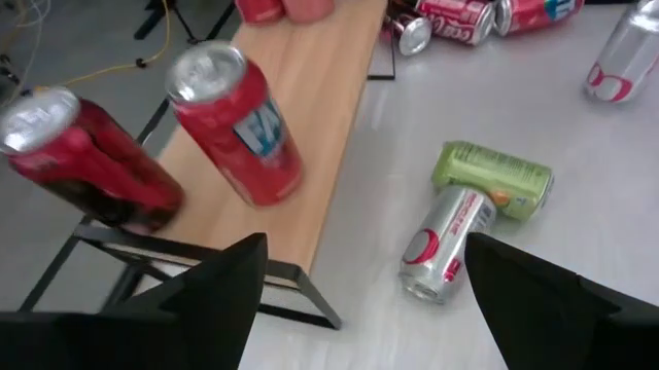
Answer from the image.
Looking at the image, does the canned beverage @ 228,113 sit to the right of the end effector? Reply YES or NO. NO
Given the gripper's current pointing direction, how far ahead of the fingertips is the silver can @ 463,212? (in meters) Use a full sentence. The approach-axis offset between the TCP and the silver can @ 463,212 is 0.219 m.
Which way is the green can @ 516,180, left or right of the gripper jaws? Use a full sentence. From the hand's current position, the green can @ 516,180 is to the right.
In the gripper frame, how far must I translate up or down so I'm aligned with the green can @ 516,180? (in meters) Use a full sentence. The TCP, moving up or down in gripper coordinates to center on the green can @ 516,180, needs to go 0.058 m down.
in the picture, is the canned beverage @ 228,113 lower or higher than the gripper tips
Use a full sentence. In the picture, the canned beverage @ 228,113 appears higher than the gripper tips.
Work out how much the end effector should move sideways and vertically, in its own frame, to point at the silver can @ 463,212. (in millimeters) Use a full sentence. The in-plane displacement from the gripper axis to the silver can @ 463,212 amounts to 125 mm to the right and 85 mm down.
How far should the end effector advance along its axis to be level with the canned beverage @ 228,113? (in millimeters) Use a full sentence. Measured along the approach axis, the fingertips are short of the canned beverage @ 228,113 by 106 mm.
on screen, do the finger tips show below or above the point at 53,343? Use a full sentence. The finger tips appear above the point at 53,343 in the photo.
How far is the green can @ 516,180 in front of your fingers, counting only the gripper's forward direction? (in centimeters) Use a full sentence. The along-axis distance from the fingertips to the green can @ 516,180 works out to 24.1 cm.
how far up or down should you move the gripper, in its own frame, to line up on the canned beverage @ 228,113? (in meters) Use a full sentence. For the arm to point straight at the canned beverage @ 228,113, its up/down shift in the tool frame is 0.030 m up.
